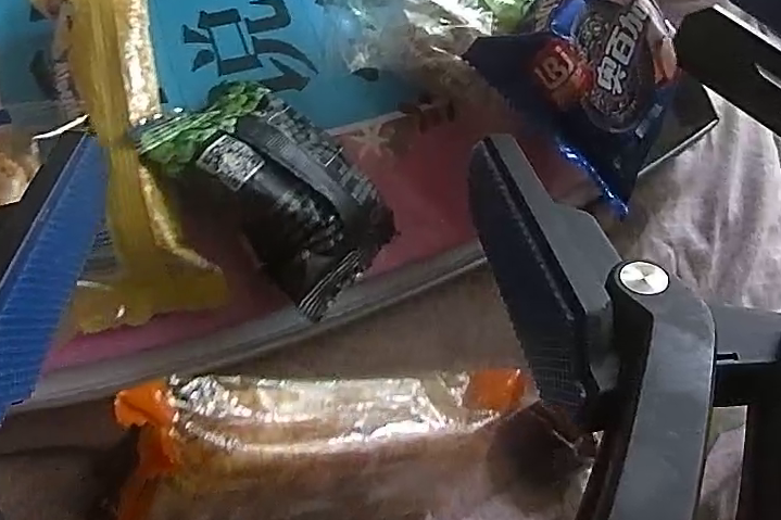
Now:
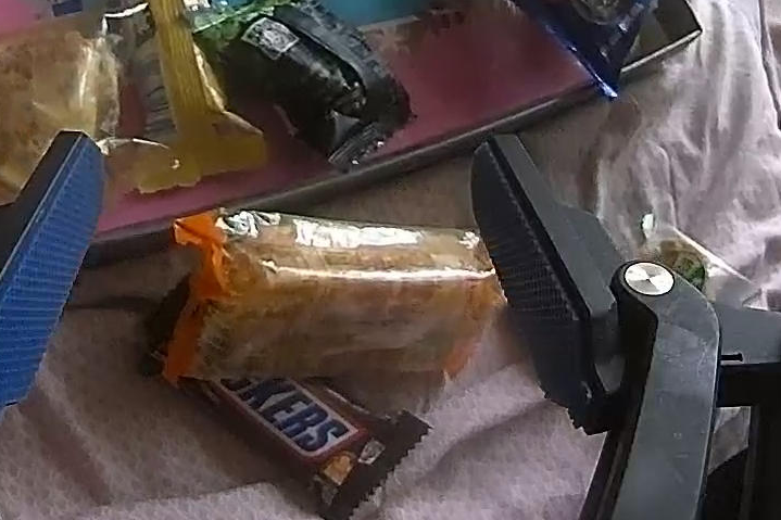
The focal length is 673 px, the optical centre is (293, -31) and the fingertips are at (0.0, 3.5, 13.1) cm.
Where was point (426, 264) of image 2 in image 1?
[407, 418]
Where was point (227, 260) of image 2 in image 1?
[178, 440]
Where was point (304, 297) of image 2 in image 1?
[268, 477]
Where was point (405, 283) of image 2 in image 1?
[382, 446]
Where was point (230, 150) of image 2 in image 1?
[185, 289]
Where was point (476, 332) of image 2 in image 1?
[462, 478]
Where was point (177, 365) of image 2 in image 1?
out of view
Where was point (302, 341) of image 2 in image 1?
[267, 506]
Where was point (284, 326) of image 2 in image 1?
[245, 499]
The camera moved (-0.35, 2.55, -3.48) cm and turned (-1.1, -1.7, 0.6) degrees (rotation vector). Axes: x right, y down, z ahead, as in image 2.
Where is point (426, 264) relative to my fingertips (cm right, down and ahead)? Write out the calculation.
Match in image 1: (407, 418)
Lens distortion: too large to triangulate
Estimated depth ~ 16.7 cm
Right of the camera ~ 3.6 cm
Down from the camera ~ 8.0 cm
Offset = (right, down, depth) - fingertips = (3.6, 8.0, 16.7) - (0.0, 3.5, 13.1) = (3.6, 4.5, 3.6) cm
Between the fingers? no
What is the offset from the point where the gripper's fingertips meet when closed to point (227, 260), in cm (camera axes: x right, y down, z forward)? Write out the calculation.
Match in image 1: (178, 440)
Lens distortion: too large to triangulate
Estimated depth ~ 14.9 cm
Right of the camera ~ -1.6 cm
Down from the camera ~ 6.9 cm
Offset = (right, down, depth) - fingertips = (-1.6, 6.9, 14.9) - (0.0, 3.5, 13.1) = (-1.6, 3.4, 1.8) cm
Between the fingers? no
